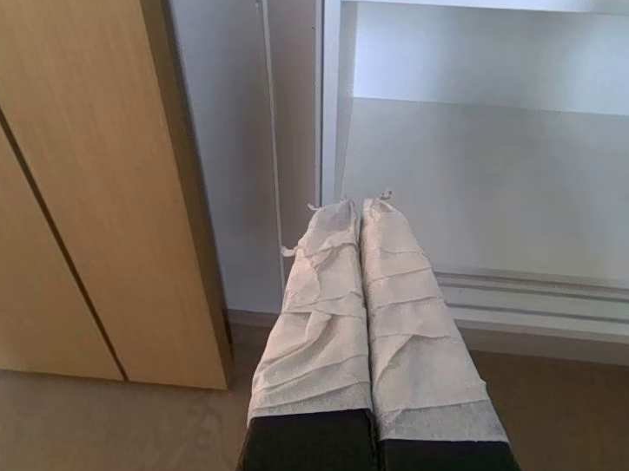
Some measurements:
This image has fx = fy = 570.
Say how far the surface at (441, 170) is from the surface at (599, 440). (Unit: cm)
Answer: 54cm.
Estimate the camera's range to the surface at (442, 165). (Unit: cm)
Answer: 113cm.
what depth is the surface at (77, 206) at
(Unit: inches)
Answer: 22in.
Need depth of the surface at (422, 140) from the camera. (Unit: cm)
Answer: 119cm.
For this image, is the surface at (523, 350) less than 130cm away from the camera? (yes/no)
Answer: Yes.
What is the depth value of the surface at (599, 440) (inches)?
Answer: 32in.
